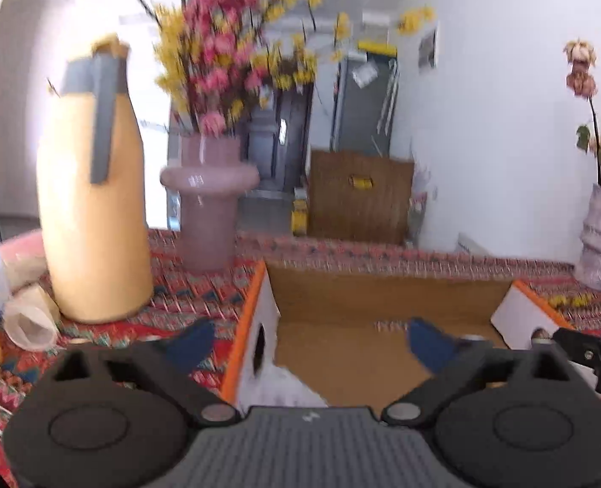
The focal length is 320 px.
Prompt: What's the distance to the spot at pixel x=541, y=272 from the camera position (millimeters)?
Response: 573

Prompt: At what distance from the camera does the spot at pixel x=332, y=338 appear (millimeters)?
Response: 330

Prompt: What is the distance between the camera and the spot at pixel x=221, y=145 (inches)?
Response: 16.2

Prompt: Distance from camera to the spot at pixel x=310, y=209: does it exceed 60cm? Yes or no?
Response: yes

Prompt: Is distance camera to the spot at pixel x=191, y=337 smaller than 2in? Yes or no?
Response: no

